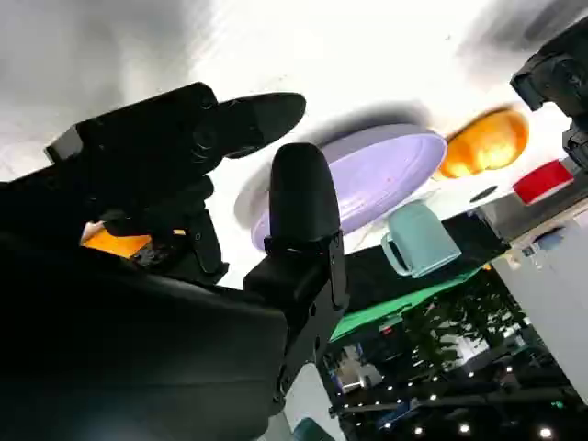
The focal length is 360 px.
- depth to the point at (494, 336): 394.8 cm
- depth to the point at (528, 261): 224.3 cm
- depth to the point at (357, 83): 22.3 cm
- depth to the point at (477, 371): 400.2 cm
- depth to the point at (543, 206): 183.4 cm
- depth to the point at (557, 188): 68.5 cm
